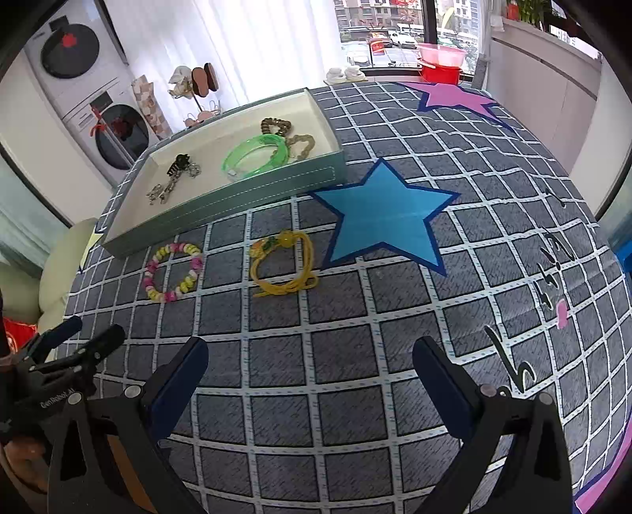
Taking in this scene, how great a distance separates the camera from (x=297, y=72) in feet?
4.32

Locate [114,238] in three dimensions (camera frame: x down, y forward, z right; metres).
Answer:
(-0.035, 0.206, -0.218)

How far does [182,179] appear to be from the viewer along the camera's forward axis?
0.28m

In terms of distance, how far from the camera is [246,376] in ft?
0.47

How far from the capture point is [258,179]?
7.55 inches

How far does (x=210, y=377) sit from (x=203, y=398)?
0.055ft

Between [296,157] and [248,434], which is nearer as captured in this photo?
[248,434]

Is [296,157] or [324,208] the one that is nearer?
[324,208]

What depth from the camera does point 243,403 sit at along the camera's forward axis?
0.14 meters

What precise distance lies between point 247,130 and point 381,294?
30.5 cm

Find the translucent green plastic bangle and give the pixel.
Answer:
[257,156]

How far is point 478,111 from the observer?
9.95 inches

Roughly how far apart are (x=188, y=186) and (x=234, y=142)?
9.2 centimetres

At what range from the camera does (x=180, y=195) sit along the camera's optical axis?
260 mm

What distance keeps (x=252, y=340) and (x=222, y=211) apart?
0.414 feet

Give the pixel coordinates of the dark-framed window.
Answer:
(379, 31)

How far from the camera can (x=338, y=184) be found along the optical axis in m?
0.21

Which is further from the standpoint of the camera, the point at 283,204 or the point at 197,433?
the point at 283,204

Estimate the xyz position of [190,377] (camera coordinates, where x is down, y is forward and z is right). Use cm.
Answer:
(4.4, 8.4, -4.9)
